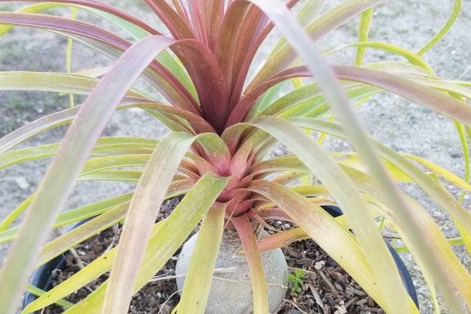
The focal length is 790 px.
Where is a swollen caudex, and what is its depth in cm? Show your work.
Location: (235, 282)
Endpoints: (177, 277), (287, 287)
Size in pixels = sqrt((287 - 177)^2 + (287 - 277)^2) = 110 px
Physical size: about 8.5 cm
Depth = focal length * physical size / size in pixels = 790 * 8.5 / 110 = 61.0 cm
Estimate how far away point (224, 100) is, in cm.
52.7
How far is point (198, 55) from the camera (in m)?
0.484
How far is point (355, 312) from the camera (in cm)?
65.4
